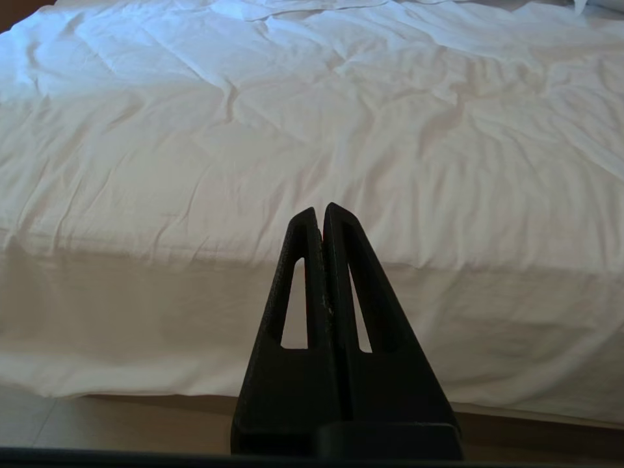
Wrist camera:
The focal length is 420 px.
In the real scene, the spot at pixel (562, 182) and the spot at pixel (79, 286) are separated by 0.521 m, point to point.
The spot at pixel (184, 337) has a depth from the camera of 0.491 m.
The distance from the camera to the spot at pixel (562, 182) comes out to 0.437 m.
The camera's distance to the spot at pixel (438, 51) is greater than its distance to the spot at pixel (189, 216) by 0.273 m.
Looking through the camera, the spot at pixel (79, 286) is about 0.448 m away.
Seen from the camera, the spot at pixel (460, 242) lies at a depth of 0.403 m.
